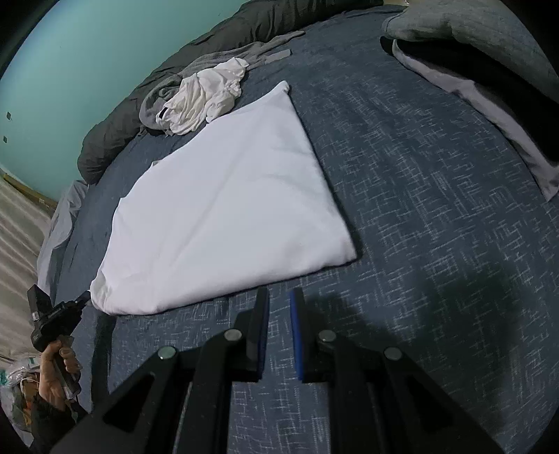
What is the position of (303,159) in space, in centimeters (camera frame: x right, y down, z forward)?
(2.4, -8.6, 21.2)

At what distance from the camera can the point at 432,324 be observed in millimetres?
104

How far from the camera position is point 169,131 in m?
0.51

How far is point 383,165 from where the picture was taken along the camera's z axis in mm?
173

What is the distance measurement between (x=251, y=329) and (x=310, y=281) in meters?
0.09

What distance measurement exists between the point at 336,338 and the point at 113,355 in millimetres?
409

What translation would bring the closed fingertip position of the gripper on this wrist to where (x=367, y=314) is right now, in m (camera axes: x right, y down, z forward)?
(0.057, 0.012, 0.002)

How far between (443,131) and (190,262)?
31.2cm

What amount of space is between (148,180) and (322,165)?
392mm

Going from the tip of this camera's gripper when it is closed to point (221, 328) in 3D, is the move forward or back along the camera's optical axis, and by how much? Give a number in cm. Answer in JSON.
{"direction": "forward", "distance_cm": 6.0}

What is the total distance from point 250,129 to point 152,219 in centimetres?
22.2

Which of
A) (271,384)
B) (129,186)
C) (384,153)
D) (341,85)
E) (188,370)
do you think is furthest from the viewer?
(129,186)

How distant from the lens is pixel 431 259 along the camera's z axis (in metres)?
0.12

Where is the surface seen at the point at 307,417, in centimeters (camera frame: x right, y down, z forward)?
(1.9, 12.3, 11.3)

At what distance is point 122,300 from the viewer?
11.31 inches

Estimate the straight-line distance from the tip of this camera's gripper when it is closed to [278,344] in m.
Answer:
0.05

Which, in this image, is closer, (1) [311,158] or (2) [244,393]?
(2) [244,393]

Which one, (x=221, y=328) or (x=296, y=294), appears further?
(x=221, y=328)

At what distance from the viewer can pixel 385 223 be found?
15.1cm

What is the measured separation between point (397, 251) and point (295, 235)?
8.2cm

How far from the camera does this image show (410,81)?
194mm

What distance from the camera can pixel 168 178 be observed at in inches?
14.00

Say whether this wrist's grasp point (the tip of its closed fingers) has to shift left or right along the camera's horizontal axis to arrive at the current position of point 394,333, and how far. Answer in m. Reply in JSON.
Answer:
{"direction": "right", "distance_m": 0.072}

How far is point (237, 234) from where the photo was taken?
0.713 ft

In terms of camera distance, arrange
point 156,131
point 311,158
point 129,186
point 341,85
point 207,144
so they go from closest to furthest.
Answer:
point 311,158 → point 341,85 → point 207,144 → point 129,186 → point 156,131

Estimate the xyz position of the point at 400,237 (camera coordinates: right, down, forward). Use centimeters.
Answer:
(8.8, -0.3, 14.1)

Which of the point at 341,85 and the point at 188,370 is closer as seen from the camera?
the point at 188,370
